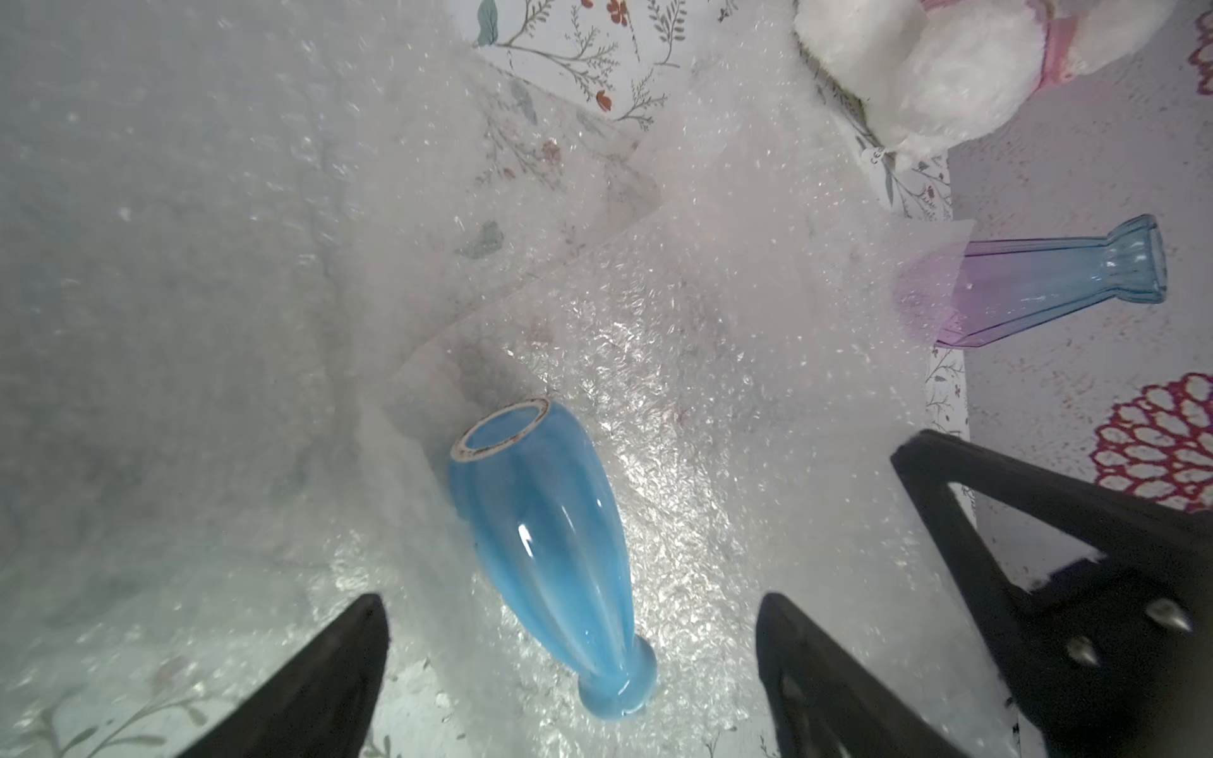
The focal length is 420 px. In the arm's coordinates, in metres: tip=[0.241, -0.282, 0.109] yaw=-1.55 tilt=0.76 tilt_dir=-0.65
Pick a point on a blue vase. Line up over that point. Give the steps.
Blue vase: at (579, 617)
Spot straight below the gripper: (454, 522)
Error right in the picture ~ 0.031 m
Error up in the picture ~ -0.027 m
Picture right, in the arm's axes = (cos(yaw), sin(yaw)) = (cos(-1.55), sin(-1.55)) = (0.021, -1.000)
Picture up, in the arm's axes = (-sin(yaw), cos(yaw)) = (1.000, 0.021)
Move = error right * picture right + error up * picture up = 0.031 * (0.021, -1.000) + (-0.027) * (1.000, 0.021) = (-0.026, -0.032) m
Target = tip + move = (0.241, -0.282) + (-0.026, -0.032) = (0.215, -0.314) m
Distance to move = sqrt((-0.026)**2 + (-0.032)**2) = 0.041 m
Lined up to begin with (within 0.02 m)? 0.041 >= 0.02, so no
